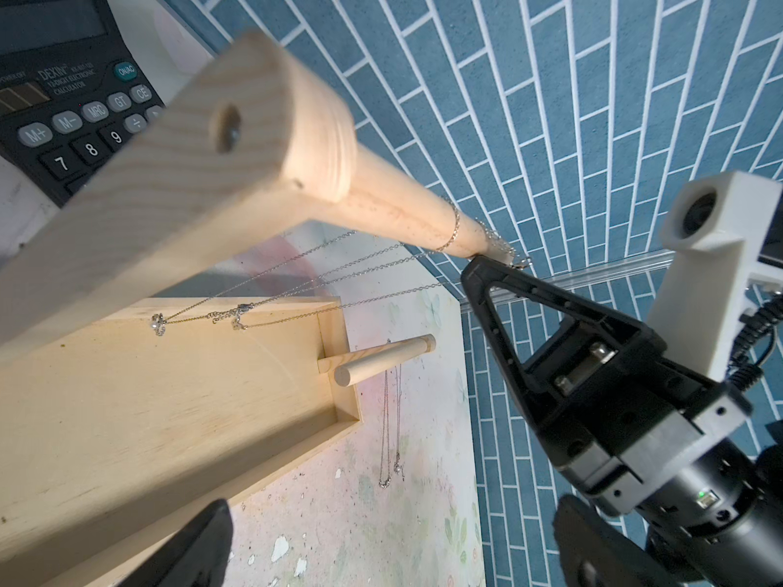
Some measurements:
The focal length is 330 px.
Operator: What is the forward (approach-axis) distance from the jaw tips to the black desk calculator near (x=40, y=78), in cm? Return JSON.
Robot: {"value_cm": 17.9}
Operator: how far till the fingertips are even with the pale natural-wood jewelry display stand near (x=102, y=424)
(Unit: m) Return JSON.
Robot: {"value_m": 0.099}
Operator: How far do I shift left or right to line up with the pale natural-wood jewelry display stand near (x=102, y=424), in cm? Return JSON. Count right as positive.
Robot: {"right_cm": -19.0}
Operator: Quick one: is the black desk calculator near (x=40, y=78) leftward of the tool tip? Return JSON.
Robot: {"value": true}
